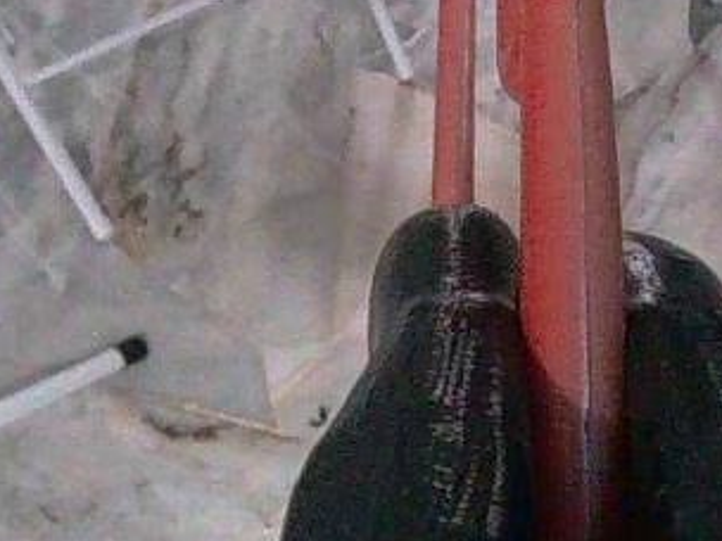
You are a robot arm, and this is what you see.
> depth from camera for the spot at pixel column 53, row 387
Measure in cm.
It's 95.9 centimeters away.
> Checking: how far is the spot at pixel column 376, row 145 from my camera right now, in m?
I'd say 1.153 meters.
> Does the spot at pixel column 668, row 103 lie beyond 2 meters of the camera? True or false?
false
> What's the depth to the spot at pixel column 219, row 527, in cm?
Around 91.2 centimeters.
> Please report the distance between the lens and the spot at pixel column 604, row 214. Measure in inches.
Depth: 3.0 inches.
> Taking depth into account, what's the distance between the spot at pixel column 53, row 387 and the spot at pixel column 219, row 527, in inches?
Best guess: 8.2 inches.
